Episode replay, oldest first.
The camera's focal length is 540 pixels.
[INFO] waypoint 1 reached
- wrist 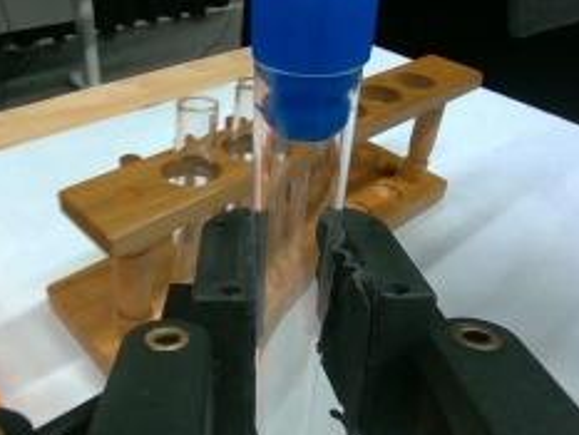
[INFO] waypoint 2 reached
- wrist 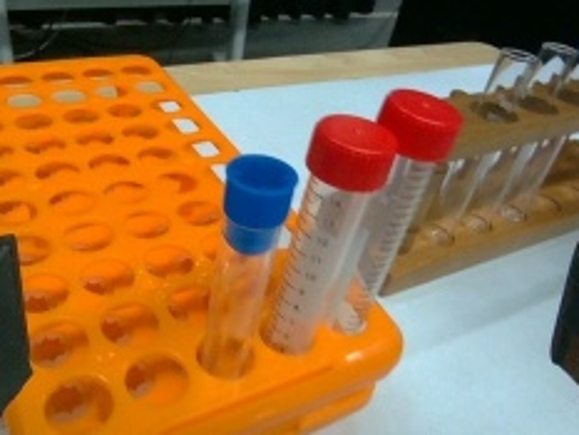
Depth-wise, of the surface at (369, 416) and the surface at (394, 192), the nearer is the surface at (394, 192).
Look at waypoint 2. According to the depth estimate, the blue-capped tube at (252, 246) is 12.8 cm from the camera.
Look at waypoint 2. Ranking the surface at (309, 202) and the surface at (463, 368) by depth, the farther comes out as the surface at (463, 368).
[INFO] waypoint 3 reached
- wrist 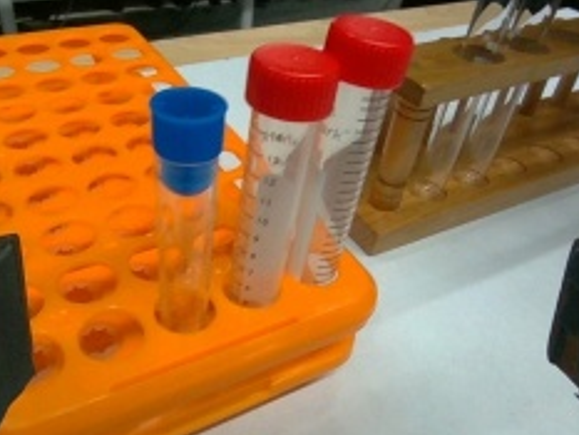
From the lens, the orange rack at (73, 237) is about 17.6 cm away.
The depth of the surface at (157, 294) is 16.0 cm.
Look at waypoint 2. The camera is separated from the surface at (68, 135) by 24.3 cm.
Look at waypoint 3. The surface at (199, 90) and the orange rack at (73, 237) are 8.8 cm apart.
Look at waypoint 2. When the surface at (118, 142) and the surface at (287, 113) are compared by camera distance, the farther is the surface at (287, 113).
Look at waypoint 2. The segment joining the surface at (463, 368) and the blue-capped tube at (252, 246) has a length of 15.4 cm.
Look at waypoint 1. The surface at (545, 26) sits 21.6 cm from the camera.
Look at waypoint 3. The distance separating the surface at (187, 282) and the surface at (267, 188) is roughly 3.3 cm.
